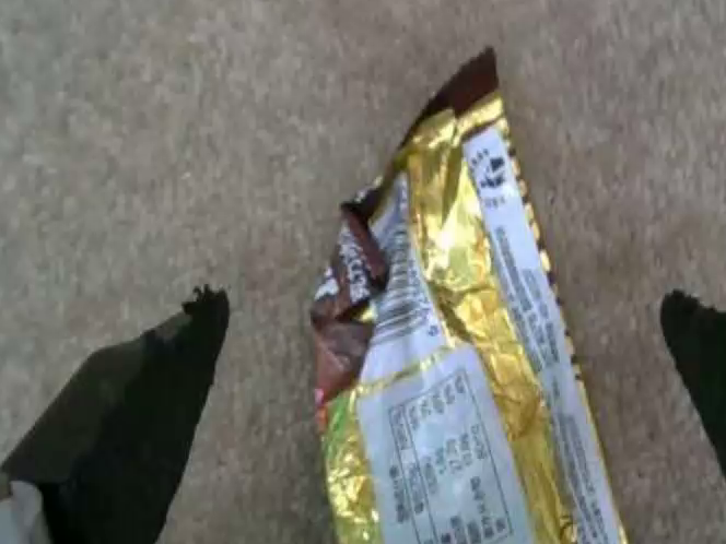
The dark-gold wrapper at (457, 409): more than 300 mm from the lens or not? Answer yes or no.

No.

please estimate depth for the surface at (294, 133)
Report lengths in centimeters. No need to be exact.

16 cm.

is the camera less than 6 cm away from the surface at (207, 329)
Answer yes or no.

No.

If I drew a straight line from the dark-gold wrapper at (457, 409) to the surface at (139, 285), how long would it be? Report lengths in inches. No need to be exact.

4 in.

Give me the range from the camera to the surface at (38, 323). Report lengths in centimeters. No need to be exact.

16 cm.

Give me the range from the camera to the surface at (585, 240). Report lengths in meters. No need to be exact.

0.15 m.

